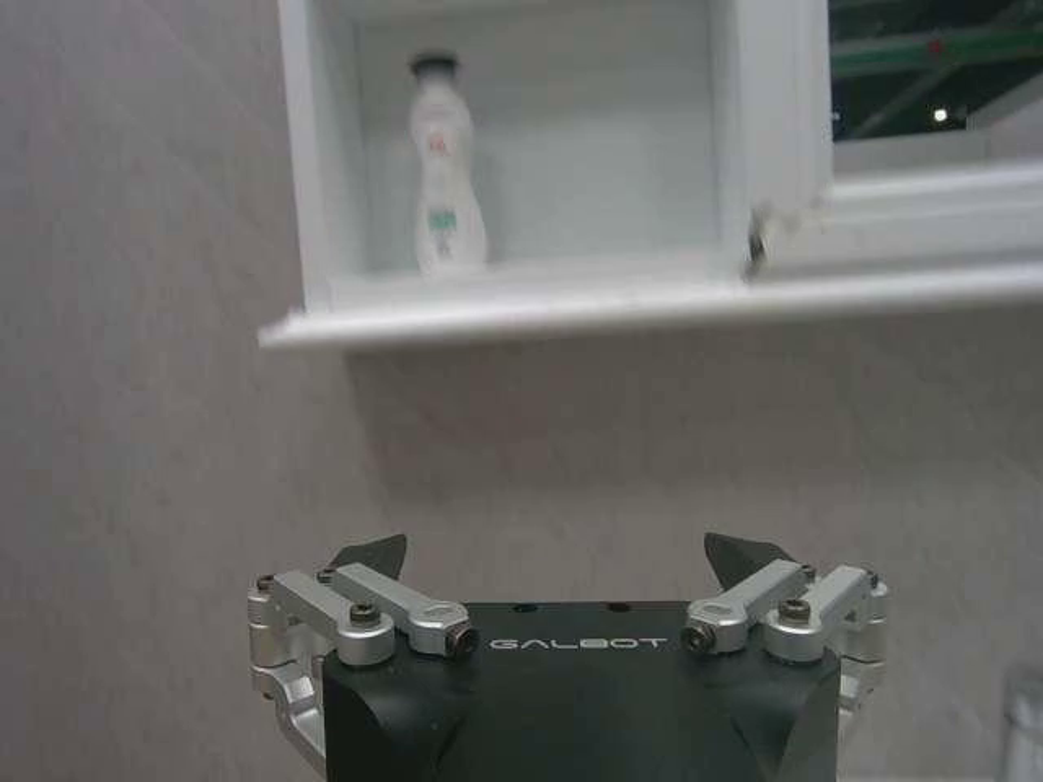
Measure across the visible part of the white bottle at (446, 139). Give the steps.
Real span ~ 15.0 cm
Edge pixels: (443, 55), (452, 273)
Span in the image = sqrt((452 - 443)**2 + (273 - 55)**2) = 218 px
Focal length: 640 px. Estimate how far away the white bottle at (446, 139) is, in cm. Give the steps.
Distance = focal length * real span / span in the image = 640 * 15.0 / 218 = 44.0 cm
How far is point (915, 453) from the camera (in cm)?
49.7
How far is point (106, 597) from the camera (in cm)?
58.0
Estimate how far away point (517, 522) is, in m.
0.53
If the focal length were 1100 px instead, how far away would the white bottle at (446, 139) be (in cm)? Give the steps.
Distance = focal length * real span / span in the image = 1100 * 15.0 / 218 = 75.7 cm
